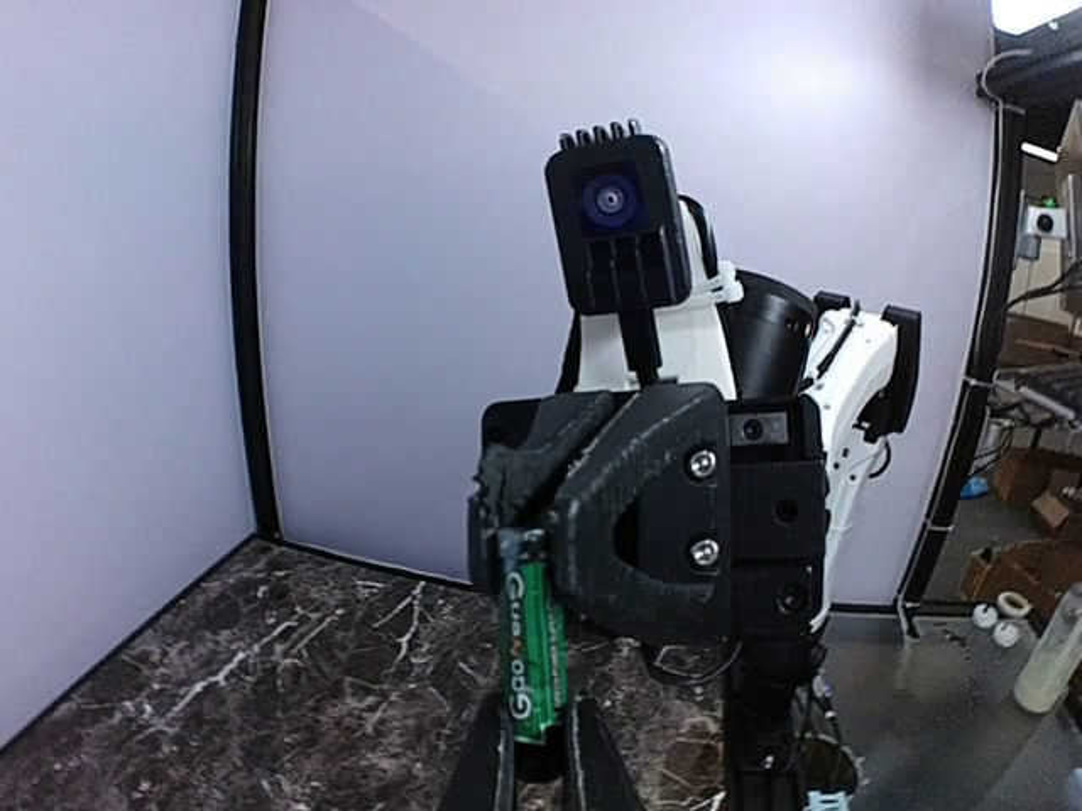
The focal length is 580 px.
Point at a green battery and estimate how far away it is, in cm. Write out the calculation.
Pixel: (531, 617)
Edges: (499, 637), (565, 635)
Size in pixels = √((565 − 499)² + (637 − 635)²) = 66 px
Real size ≈ 1.0 cm
Distance from the camera = focal length × real size / size in pixels = 580 × 1.0 / 66 = 8.8 cm
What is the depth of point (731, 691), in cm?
58.1
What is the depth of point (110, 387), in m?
0.58
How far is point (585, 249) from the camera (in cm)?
15.7
